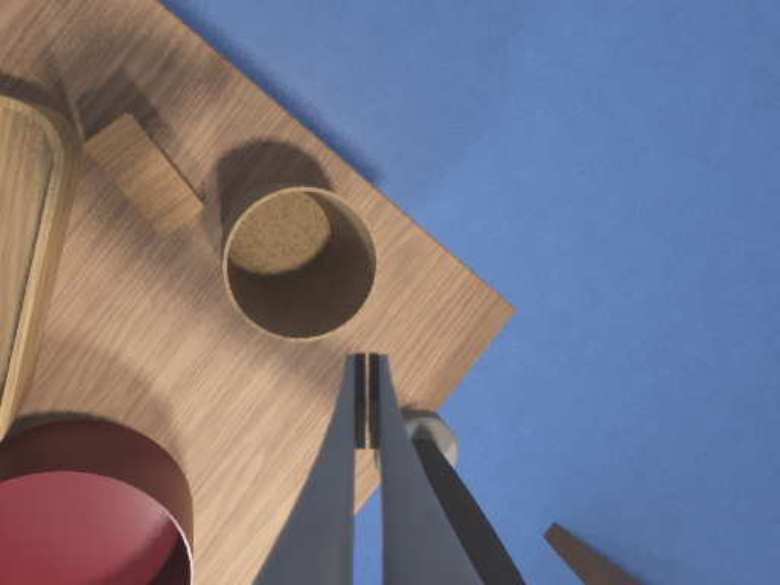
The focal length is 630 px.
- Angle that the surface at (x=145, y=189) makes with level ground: 0°
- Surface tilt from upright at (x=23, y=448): 0°
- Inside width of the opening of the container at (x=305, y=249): 11cm
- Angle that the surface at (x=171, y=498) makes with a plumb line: 0°
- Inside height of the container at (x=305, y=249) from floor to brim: 14cm
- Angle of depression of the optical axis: 68°
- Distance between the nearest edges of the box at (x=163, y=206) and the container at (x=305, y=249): 2cm
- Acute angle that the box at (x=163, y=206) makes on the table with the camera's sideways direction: 55°
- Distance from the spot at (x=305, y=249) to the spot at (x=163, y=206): 13cm
